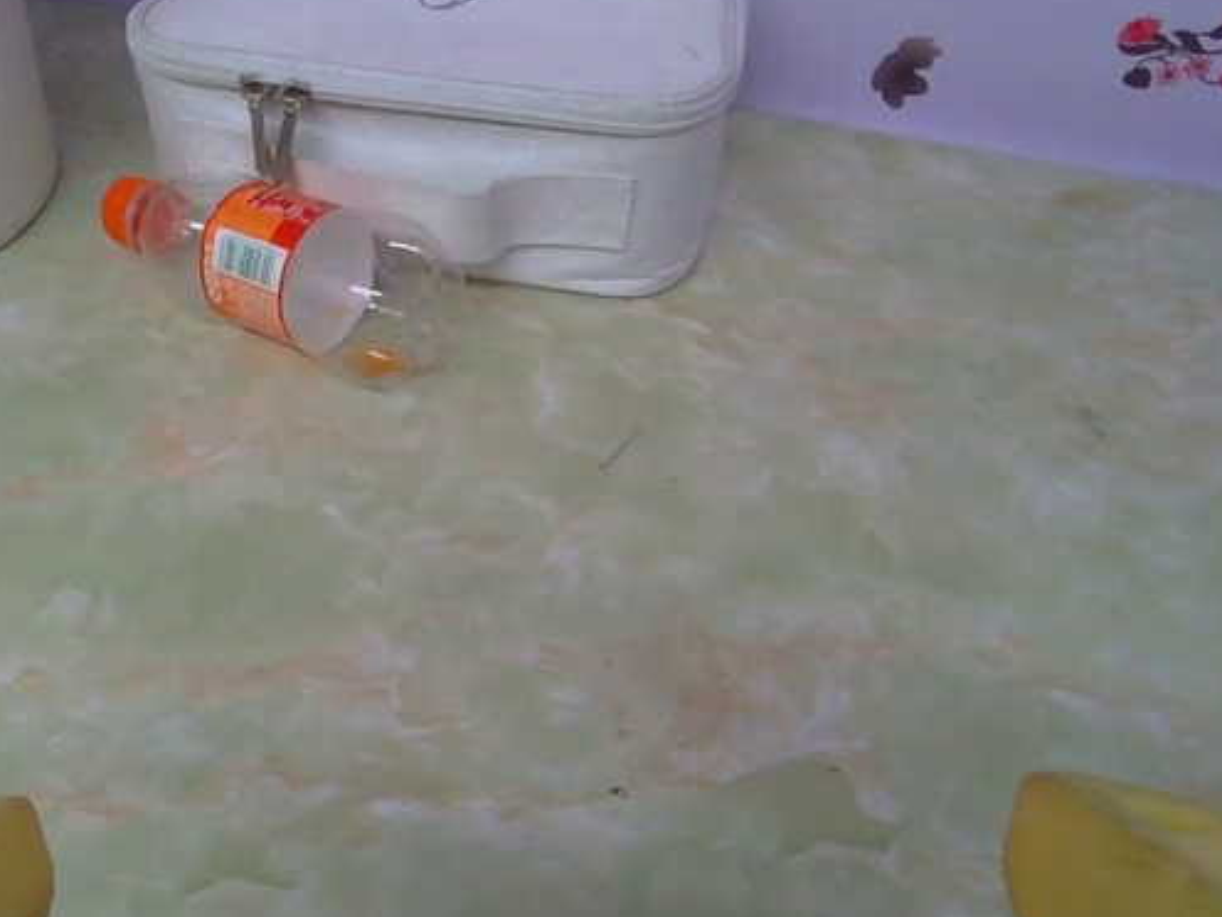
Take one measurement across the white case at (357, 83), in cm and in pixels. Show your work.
Physical size ≈ 23.6 cm
Edges: (137, 63), (723, 118)
Apparent size = sqrt((723 - 137)^2 + (118 - 63)^2) = 589 px
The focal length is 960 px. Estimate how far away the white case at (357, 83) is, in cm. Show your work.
Depth = focal length * physical size / apparent size = 960 * 23.6 / 589 = 38.5 cm
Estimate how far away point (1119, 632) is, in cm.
30.8
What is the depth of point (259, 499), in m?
0.333
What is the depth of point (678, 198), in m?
0.391
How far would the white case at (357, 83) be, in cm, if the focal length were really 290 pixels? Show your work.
Depth = focal length * physical size / apparent size = 290 * 23.6 / 589 = 11.6 cm
